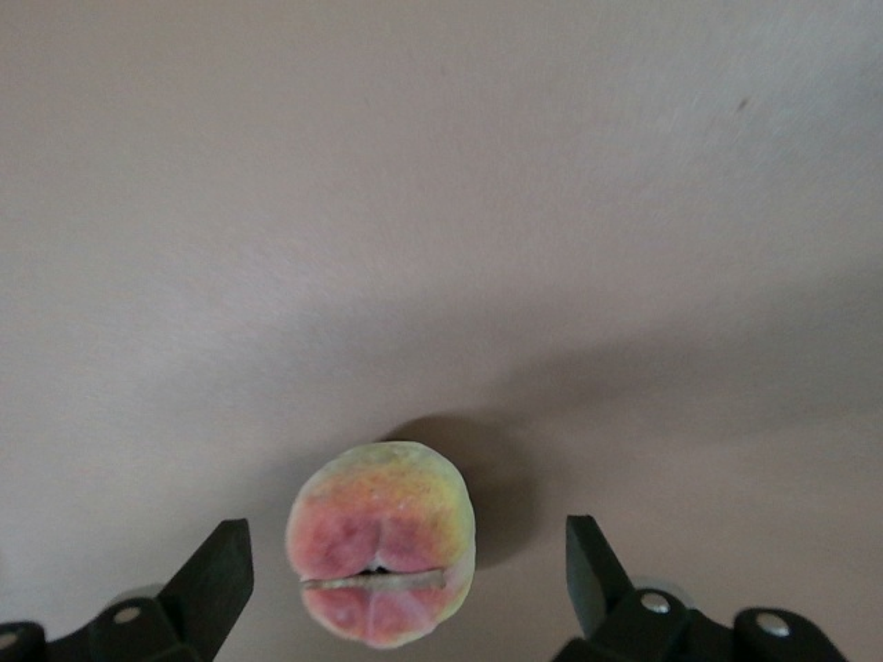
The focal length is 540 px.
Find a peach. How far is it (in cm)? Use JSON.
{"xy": [380, 544], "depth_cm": 19.3}
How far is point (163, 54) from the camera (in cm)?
23.4
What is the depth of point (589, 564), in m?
0.124
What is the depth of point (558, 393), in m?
0.225
